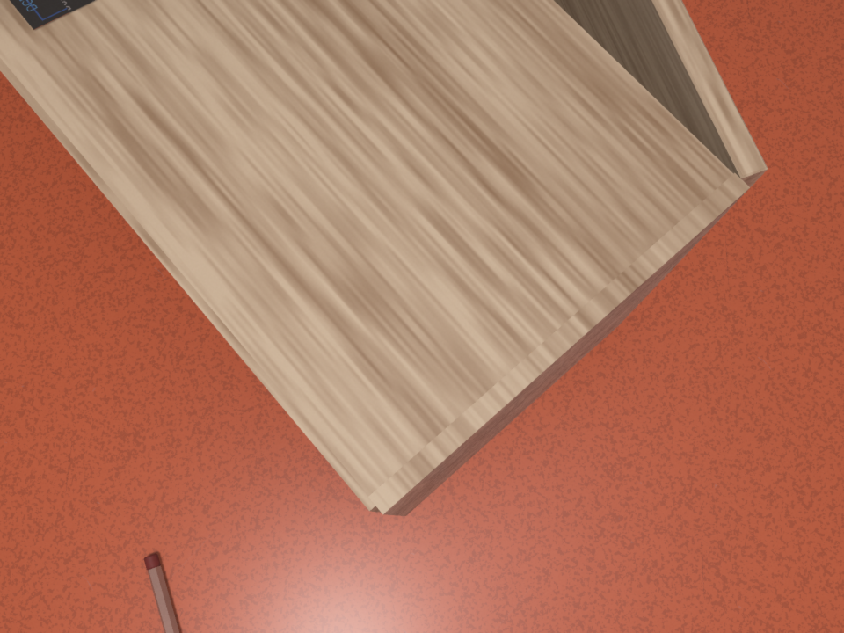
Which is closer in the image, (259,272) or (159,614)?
(259,272)

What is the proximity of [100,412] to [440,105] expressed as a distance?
414 mm

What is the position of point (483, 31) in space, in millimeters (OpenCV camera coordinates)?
(30, -141, 420)

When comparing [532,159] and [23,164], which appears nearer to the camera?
[532,159]

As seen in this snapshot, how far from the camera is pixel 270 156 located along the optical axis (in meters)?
0.406

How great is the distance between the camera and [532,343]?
1.258 ft

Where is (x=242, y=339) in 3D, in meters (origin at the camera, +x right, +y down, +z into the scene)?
(-0.081, 0.011, 0.386)

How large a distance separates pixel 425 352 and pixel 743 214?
429 millimetres

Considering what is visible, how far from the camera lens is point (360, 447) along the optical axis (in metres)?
0.374

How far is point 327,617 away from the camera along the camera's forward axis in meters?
0.637

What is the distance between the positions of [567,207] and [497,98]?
0.064 meters

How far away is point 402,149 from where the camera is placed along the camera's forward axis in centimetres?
40.6

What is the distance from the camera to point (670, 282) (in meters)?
0.693

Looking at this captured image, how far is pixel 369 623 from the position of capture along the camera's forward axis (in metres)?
0.636

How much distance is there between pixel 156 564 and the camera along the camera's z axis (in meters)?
0.639

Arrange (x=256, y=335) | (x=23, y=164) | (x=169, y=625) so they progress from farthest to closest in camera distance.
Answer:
(x=23, y=164)
(x=169, y=625)
(x=256, y=335)

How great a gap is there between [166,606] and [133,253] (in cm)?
28.2

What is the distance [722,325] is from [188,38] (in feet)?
1.530

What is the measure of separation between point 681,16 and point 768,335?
34.3 cm

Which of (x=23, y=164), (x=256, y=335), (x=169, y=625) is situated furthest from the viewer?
(x=23, y=164)

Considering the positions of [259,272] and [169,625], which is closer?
[259,272]

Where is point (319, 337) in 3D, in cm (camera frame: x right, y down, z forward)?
(-4.6, 0.9, 38.6)

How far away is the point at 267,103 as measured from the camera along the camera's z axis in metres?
0.413
